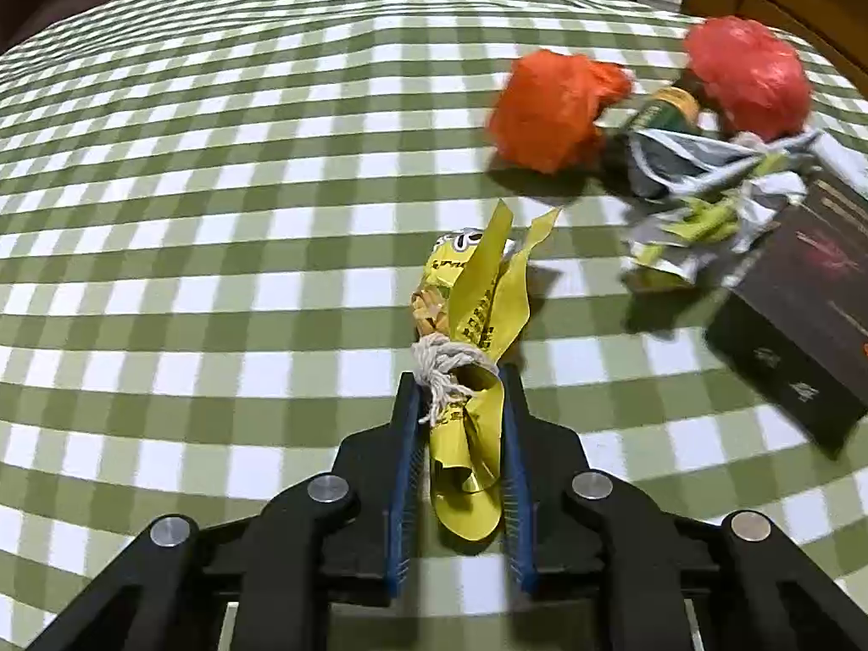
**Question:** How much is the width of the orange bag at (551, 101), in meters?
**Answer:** I'd estimate 0.033 m.

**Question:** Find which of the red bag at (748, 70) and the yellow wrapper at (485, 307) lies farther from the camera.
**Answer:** Probably the red bag.

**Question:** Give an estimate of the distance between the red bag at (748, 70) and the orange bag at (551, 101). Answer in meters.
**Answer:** Straight line: 0.097 m.

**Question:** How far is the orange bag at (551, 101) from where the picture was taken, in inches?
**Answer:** About 6.4 in.

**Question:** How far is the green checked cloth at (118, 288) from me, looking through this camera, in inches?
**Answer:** Somewhere near 6.1 in.

